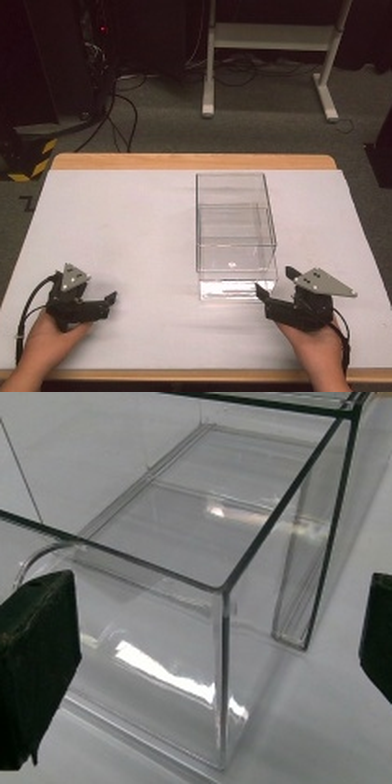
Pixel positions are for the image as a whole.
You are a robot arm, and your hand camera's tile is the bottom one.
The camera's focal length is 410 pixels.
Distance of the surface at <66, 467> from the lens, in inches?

about 8 inches

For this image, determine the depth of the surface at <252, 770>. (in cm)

about 15 centimetres

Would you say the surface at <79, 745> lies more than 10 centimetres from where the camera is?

yes

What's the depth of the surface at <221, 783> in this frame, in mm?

about 151 millimetres

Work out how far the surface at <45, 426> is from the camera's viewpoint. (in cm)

about 18 centimetres

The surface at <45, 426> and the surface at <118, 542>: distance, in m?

about 0.08 metres

